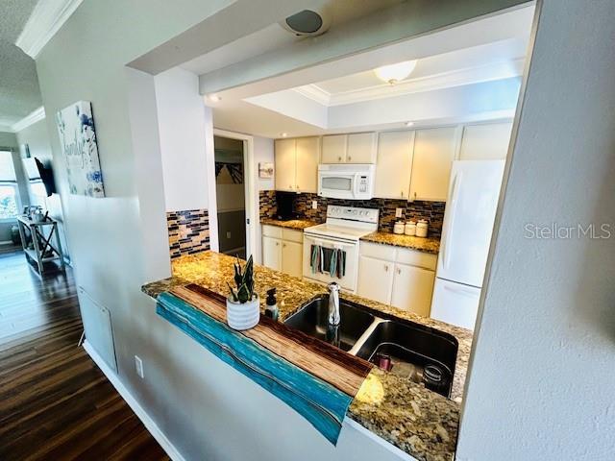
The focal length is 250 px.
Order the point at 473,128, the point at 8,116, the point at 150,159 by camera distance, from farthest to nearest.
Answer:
the point at 8,116, the point at 473,128, the point at 150,159

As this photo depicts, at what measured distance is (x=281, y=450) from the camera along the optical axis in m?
0.85

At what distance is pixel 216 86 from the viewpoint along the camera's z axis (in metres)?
1.73

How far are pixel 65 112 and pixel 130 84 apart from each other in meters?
0.73

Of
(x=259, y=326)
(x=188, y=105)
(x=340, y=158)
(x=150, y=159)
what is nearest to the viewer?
(x=259, y=326)

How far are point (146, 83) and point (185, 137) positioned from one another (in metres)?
0.65

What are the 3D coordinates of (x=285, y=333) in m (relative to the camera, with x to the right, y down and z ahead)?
(-0.08, 0.40, 0.96)

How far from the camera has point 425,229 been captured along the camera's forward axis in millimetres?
2939

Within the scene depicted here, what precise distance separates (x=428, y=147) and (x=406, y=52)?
1.70 metres

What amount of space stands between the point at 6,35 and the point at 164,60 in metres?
1.60

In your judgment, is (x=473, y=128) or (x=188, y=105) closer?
(x=188, y=105)

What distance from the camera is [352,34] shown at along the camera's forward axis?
3.76 ft

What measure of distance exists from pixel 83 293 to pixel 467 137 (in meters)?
3.72

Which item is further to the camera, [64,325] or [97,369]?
[64,325]

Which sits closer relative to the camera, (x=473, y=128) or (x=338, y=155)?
(x=473, y=128)

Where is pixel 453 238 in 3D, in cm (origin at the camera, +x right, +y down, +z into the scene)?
(128, 7, 220)

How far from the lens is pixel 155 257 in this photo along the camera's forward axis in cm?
133

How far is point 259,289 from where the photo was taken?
1.44 m

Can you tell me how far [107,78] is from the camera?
121 centimetres

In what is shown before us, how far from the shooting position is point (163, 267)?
1396 millimetres

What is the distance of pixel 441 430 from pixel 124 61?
1.72 m

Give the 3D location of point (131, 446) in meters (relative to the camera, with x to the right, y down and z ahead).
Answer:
(-1.07, 1.31, 1.51)

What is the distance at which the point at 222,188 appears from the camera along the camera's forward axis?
4965 millimetres
